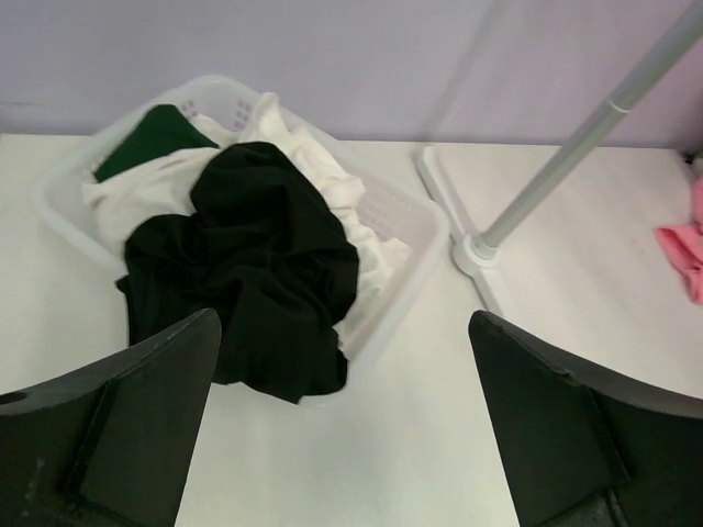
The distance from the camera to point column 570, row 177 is 70.7 centimetres.
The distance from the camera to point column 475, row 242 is 54.5 centimetres.
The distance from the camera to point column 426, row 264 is 43.3 centimetres.
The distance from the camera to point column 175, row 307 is 31.3 centimetres.
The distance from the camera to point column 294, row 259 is 37.2 centimetres.
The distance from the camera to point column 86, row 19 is 43.3 centimetres.
